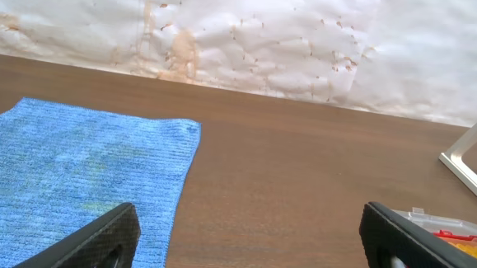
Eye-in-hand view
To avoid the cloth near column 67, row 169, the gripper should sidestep right.
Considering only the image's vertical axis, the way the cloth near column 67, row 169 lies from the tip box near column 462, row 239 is up.
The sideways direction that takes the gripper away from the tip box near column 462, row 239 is left.
